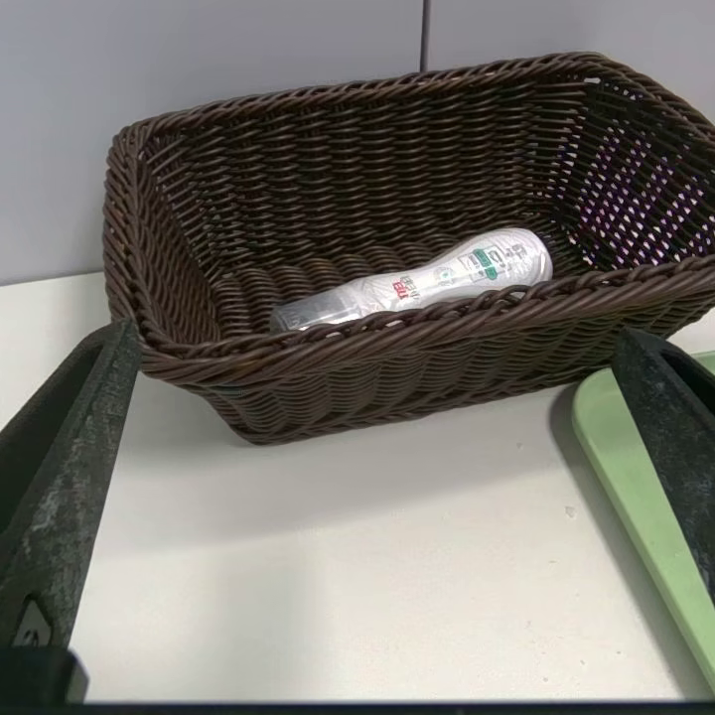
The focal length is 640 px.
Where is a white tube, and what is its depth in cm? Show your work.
Position in the image: (420, 280)
Opposite edges: (277, 307), (547, 250)
Apparent size = √((547 - 277)² + (307 - 250)²) = 276 px
Actual size ≈ 14.7 cm
Depth = focal length · actual size / apparent size = 640 · 14.7 / 276 = 34.1 cm
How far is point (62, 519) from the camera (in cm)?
8.2
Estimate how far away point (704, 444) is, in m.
0.09
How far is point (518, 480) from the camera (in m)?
0.30
